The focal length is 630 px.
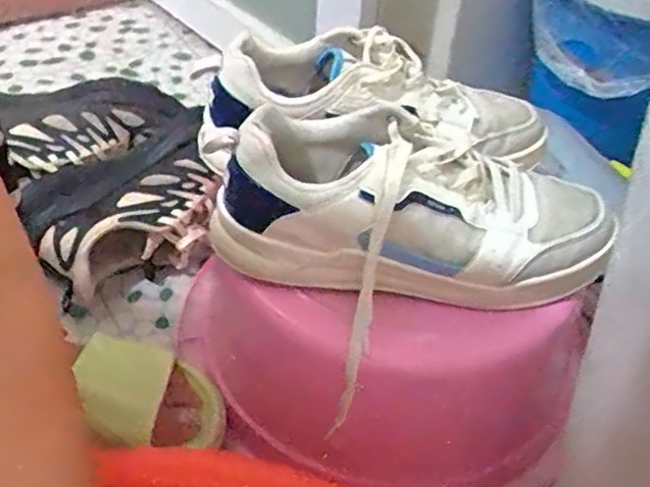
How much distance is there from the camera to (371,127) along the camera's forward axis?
0.457 meters

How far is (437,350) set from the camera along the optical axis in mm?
439

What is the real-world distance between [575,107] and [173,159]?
469mm

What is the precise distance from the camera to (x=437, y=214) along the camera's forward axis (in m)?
0.419

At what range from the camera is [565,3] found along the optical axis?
2.292 ft

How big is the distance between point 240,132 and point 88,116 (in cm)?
38.3

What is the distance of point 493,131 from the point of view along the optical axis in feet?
1.762

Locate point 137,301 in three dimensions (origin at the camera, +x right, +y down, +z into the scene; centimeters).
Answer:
(-19.4, 6.0, 65.5)

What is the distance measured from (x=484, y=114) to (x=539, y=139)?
2.07 inches

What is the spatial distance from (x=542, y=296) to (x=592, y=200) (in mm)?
83

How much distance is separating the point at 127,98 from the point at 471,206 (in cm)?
46.1

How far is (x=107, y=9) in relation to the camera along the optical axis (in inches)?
44.73

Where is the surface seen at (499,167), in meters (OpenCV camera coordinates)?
(0.129, -0.056, 0.468)

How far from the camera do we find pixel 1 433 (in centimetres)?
25.1

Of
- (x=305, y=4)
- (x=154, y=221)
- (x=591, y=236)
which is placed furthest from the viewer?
(x=305, y=4)

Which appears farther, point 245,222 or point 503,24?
point 503,24

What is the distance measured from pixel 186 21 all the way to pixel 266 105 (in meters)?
0.715

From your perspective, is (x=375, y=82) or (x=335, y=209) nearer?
(x=335, y=209)

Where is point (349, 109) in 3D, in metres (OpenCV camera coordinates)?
(0.018, -0.101, 0.476)

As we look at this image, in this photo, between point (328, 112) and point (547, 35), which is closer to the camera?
point (328, 112)

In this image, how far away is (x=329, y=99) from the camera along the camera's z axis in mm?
482

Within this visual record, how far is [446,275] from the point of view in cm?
43.2

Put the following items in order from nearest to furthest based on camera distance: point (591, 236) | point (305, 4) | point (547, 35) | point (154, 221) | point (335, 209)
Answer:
point (335, 209) → point (591, 236) → point (154, 221) → point (547, 35) → point (305, 4)
